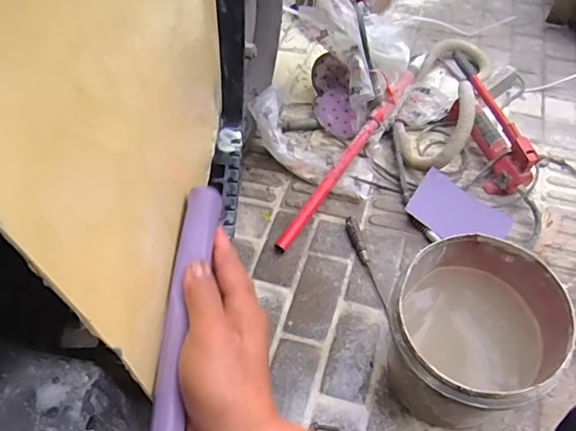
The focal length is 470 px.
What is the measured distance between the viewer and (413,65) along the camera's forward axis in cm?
128.4

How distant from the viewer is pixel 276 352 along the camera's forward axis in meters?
0.90

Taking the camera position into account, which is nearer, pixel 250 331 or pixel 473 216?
pixel 250 331

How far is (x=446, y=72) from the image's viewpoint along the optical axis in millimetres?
1416

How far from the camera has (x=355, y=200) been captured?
1108mm

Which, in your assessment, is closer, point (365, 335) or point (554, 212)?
point (365, 335)

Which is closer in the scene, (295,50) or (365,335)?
(365,335)

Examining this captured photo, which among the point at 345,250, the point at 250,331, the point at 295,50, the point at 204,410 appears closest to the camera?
the point at 204,410

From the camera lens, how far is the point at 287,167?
116.5 centimetres

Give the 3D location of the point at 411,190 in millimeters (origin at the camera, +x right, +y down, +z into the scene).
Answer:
(298, -58, 1111)

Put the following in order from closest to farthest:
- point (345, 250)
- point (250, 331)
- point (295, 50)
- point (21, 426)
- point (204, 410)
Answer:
point (21, 426) → point (204, 410) → point (250, 331) → point (345, 250) → point (295, 50)

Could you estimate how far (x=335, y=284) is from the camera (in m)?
0.99

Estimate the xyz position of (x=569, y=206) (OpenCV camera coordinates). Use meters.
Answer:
(0.675, -0.021, 1.071)

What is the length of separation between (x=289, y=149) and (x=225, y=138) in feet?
1.71

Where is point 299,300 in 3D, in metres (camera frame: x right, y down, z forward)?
(0.026, 0.176, 0.966)

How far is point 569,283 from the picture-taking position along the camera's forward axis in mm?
947

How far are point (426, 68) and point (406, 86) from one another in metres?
0.12

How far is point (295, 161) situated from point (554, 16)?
111.6cm

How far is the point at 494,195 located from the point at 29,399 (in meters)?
1.05

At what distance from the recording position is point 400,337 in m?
0.65

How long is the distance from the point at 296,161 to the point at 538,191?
23.41 inches

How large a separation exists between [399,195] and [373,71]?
1.020 feet

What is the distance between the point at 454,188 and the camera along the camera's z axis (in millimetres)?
1081
